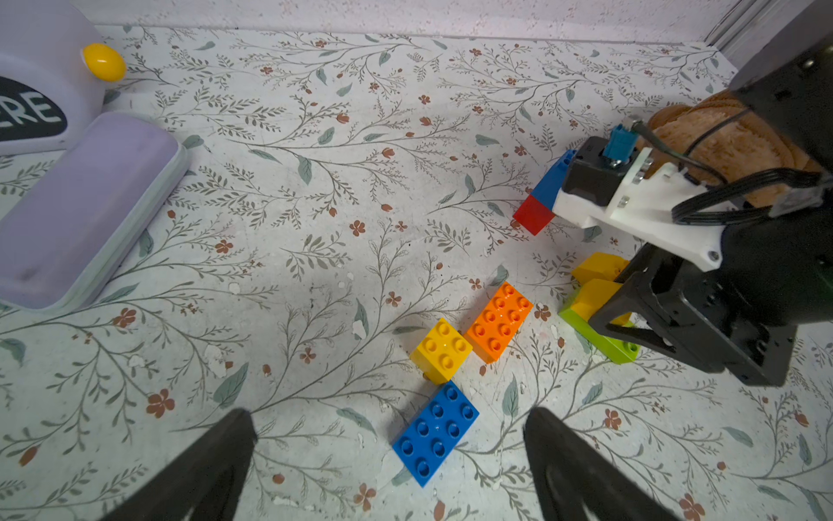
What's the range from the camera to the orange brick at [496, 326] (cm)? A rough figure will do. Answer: Roughly 25 cm.
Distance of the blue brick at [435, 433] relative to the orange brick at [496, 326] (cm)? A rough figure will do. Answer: Roughly 9 cm.
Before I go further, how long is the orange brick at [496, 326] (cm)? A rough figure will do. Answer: Roughly 6 cm.
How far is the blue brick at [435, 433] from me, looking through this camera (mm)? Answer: Roughly 210 mm.
